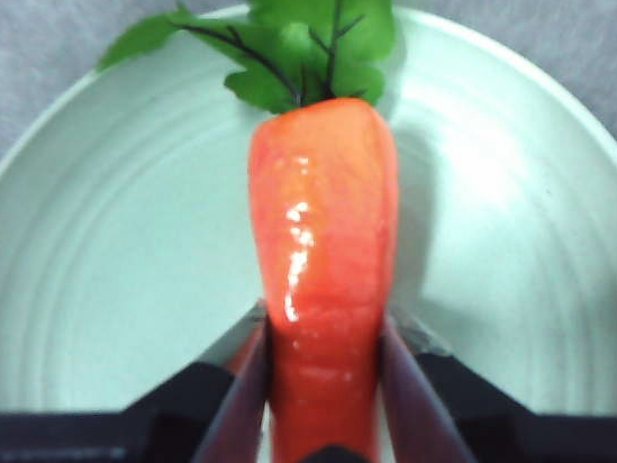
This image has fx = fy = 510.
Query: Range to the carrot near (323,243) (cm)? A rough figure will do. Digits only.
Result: 12
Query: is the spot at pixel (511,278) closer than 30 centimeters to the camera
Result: Yep
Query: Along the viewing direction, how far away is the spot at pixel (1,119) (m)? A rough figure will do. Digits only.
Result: 0.20
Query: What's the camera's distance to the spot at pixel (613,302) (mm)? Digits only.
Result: 123
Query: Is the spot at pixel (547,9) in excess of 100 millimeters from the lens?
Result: Yep
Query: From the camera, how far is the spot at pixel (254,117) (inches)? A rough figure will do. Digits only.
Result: 7
